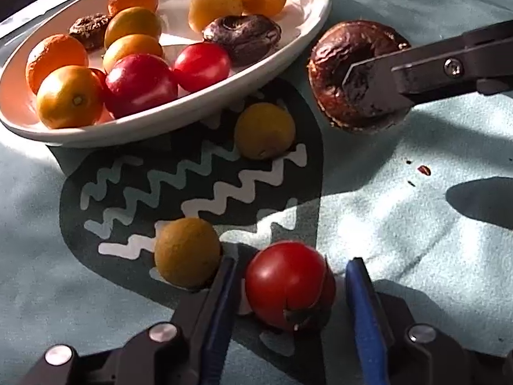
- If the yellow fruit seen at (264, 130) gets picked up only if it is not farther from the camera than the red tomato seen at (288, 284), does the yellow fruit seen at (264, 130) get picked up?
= no
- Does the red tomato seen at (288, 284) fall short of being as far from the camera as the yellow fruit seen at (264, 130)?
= yes
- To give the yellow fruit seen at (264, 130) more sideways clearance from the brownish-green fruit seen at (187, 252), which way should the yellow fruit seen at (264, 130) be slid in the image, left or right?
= right
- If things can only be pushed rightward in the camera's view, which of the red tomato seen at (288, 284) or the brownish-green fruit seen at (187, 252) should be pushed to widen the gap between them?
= the red tomato
